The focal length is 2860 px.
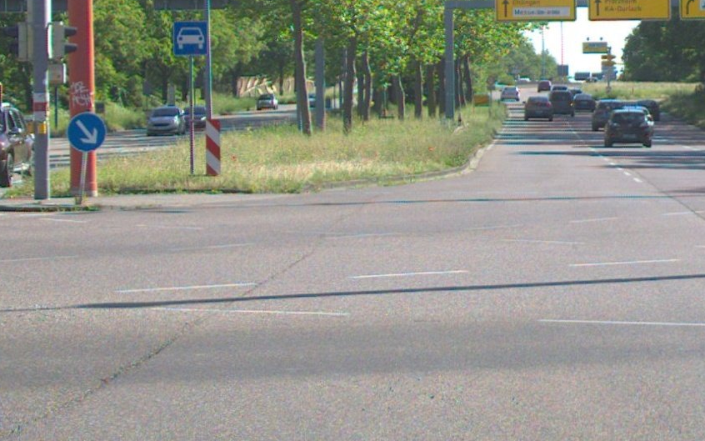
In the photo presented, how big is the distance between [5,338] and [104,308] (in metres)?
2.32

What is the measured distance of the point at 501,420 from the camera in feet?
46.4

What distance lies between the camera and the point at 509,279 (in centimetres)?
2518

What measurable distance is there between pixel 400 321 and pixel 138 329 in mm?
1904

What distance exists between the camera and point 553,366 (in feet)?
55.5

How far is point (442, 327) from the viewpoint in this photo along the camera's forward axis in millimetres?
19870

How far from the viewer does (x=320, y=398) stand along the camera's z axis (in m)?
15.1

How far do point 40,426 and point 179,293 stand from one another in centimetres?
949

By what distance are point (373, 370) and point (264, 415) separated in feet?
7.94

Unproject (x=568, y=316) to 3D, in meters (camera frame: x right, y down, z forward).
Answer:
(1.56, 0.69, 20.57)

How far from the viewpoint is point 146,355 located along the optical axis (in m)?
17.7

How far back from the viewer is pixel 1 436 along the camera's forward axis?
13.7 m

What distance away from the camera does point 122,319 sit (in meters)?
20.5

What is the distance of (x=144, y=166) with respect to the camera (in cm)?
5043

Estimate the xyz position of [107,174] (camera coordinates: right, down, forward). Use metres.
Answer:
(-4.12, -0.77, 48.33)

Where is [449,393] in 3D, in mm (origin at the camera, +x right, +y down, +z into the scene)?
(524, 924, 15427)
